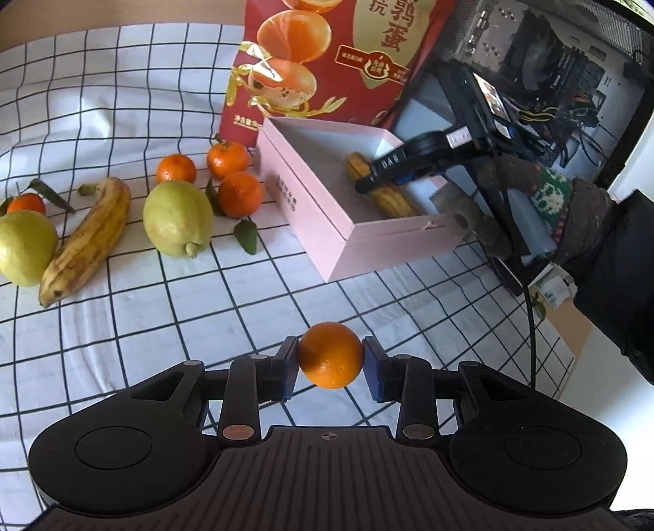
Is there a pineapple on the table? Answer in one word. No
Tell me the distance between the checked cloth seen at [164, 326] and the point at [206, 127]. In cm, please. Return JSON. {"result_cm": 29.2}
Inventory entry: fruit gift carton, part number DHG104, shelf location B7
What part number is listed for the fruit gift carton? DHG104
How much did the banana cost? Can't tell from the photo
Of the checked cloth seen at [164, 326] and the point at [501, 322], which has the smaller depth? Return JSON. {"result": "checked cloth seen at [164, 326]"}
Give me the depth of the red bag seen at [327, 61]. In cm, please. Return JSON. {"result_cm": 31.0}
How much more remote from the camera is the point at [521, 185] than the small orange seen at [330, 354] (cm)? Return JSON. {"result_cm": 7.8}
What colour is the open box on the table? Pink
